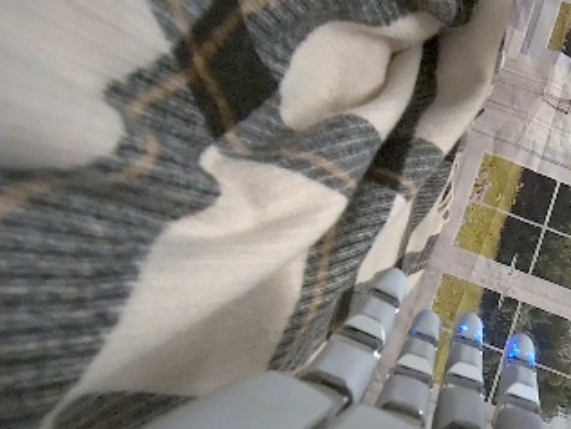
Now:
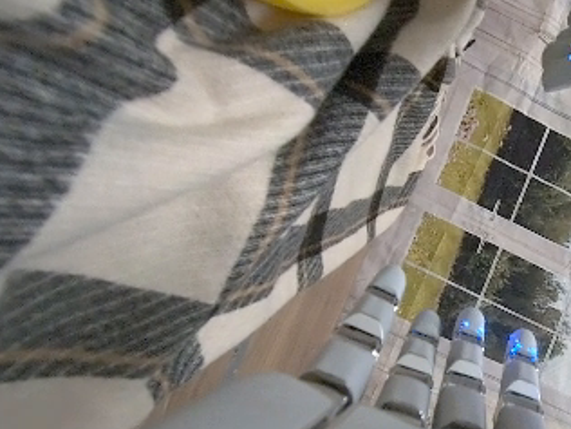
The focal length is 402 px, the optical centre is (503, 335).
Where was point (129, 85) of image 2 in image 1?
[175, 207]
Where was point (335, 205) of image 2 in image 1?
[360, 280]
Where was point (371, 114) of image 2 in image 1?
[399, 196]
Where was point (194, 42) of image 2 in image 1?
[234, 154]
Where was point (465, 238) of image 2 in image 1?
[484, 294]
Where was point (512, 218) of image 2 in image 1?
[530, 271]
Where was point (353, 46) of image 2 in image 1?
[380, 135]
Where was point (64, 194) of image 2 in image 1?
[113, 326]
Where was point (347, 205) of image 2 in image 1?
[372, 278]
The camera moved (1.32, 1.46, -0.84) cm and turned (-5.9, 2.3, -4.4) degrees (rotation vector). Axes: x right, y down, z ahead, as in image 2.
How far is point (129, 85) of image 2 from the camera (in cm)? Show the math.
In image 1: (175, 207)
Lens distortion: small, but non-square pixels can throw off triangulation
Depth ≈ 13.0 cm
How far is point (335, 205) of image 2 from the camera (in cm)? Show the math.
In image 1: (360, 280)
Lens distortion: small, but non-square pixels can throw off triangulation
Depth ≈ 37.6 cm
